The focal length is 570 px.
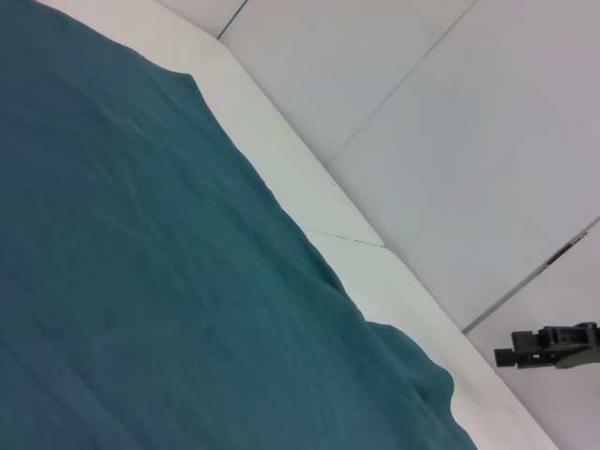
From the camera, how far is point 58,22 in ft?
2.011

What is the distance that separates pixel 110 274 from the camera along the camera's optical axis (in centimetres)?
37.3

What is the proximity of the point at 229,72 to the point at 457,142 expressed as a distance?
0.416m

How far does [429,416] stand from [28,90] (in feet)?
1.463

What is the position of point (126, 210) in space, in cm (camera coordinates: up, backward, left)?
(1.4, -44.3, 12.9)

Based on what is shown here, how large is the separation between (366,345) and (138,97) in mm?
360

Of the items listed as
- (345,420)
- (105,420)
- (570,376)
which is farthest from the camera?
(570,376)

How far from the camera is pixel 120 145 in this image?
0.516 metres

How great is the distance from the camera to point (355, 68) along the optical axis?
0.998 m

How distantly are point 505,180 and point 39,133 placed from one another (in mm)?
651

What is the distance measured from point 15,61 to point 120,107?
10.7cm

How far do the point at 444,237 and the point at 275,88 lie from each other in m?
0.437

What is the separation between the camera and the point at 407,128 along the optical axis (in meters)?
0.941

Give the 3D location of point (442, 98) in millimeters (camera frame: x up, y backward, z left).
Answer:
(206, -910, -237)

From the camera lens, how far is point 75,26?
2.086ft

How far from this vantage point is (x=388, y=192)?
3.121 ft

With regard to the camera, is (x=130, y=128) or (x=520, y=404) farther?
(x=520, y=404)

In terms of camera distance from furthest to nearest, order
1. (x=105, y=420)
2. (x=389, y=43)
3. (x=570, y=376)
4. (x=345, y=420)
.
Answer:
(x=389, y=43) → (x=570, y=376) → (x=345, y=420) → (x=105, y=420)

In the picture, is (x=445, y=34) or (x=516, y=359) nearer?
(x=516, y=359)

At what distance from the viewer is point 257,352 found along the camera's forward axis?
1.394 feet

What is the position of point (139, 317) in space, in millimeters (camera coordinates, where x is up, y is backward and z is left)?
(-56, -361, 97)

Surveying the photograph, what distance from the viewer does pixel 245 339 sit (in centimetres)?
42.6

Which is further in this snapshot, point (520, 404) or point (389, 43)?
point (389, 43)
